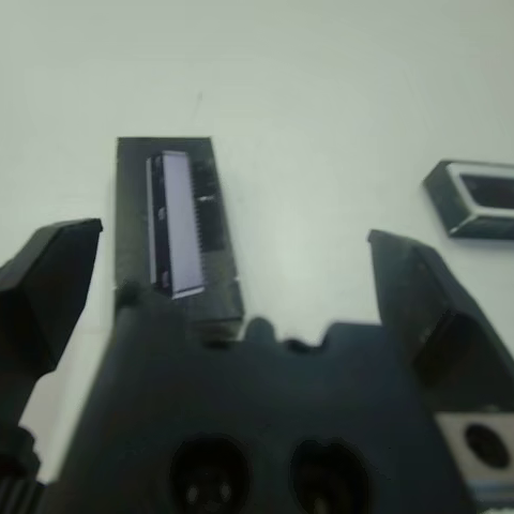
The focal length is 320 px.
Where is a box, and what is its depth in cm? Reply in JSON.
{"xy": [483, 200], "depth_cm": 19.1}
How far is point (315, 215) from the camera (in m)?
0.204
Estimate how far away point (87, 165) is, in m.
0.208
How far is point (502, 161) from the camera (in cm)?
26.2
